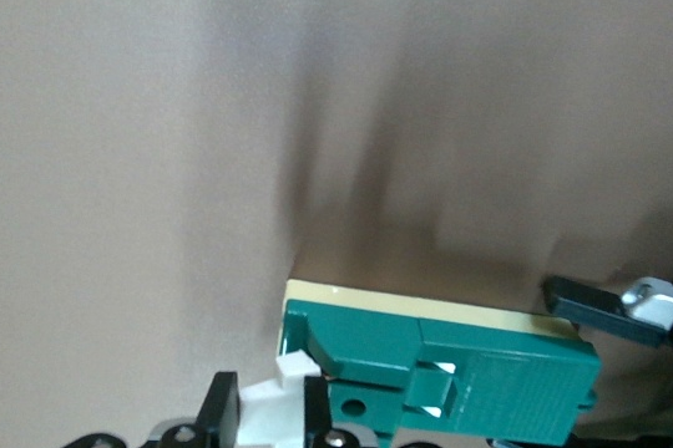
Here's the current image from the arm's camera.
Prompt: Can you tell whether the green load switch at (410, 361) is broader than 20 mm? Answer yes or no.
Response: Yes.

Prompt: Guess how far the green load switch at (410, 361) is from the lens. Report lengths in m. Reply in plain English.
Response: Seen from the camera, the green load switch at (410, 361) lies at a depth of 0.17 m.

